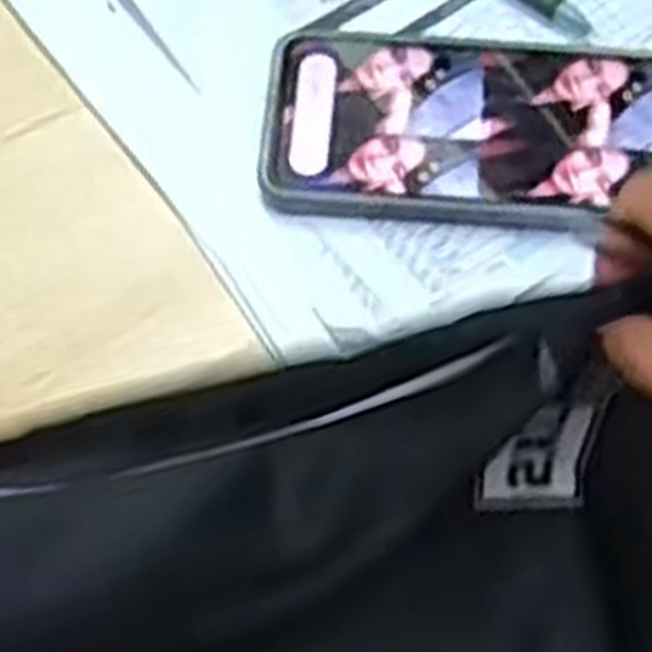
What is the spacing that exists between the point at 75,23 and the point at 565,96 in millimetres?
202

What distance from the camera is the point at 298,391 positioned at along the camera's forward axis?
0.399 meters

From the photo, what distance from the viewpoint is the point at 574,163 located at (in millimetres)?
509

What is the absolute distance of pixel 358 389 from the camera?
397mm

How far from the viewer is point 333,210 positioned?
0.510 m

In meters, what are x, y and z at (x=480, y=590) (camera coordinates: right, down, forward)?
(0.052, 0.089, 0.427)

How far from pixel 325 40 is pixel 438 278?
4.50 inches

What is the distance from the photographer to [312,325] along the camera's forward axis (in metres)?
0.490

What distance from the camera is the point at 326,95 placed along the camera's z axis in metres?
0.530

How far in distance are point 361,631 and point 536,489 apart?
0.251 feet

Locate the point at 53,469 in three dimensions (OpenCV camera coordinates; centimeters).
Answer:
(-8.5, 4.6, 41.5)

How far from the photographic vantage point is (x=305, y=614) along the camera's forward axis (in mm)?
431

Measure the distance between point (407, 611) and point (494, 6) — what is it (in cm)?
26.5

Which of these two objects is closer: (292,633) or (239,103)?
(292,633)

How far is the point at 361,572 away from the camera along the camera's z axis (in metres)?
0.433

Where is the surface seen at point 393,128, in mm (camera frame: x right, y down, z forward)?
(27, -76, 520)

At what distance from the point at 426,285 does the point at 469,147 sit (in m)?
0.060

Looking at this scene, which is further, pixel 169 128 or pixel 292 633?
pixel 169 128

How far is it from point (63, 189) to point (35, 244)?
0.088 ft

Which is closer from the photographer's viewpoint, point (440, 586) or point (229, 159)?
point (440, 586)

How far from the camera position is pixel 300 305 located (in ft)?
1.619
